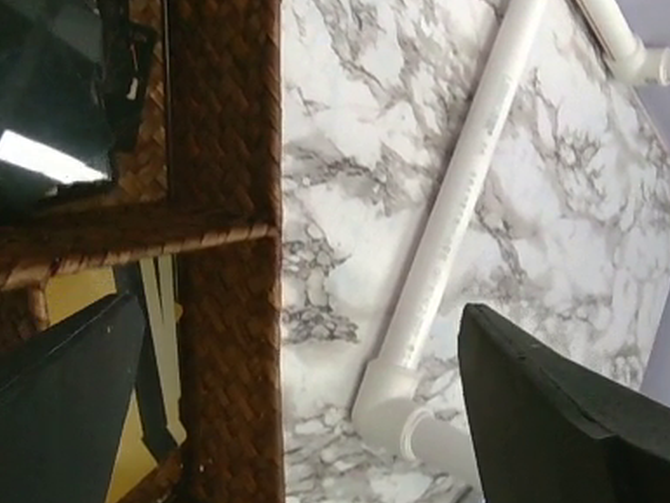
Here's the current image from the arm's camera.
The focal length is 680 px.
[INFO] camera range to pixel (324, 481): 43 centimeters.
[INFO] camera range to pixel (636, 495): 7 centimeters.
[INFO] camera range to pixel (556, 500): 9 centimeters.
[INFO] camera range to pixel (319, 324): 40 centimeters.
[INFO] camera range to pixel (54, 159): 26 centimeters.
